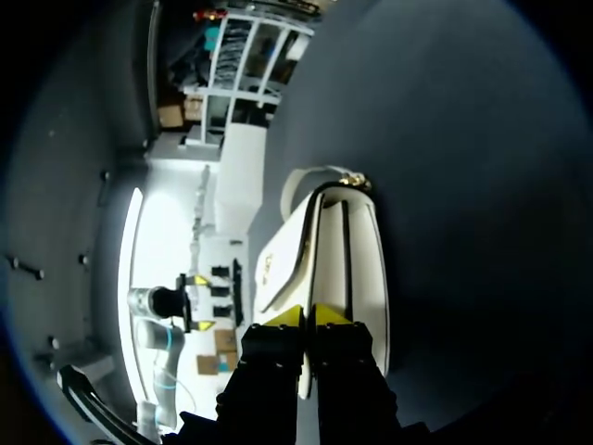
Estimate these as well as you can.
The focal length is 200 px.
Relative to the camera, the spot at pixel (x=281, y=181) sits at a depth of 15.6 in.
Measured from the camera, the spot at pixel (x=384, y=340) is 4.2 in away.
Between the spot at pixel (x=418, y=248) and the spot at pixel (x=233, y=347), the distance is 107.1 in.
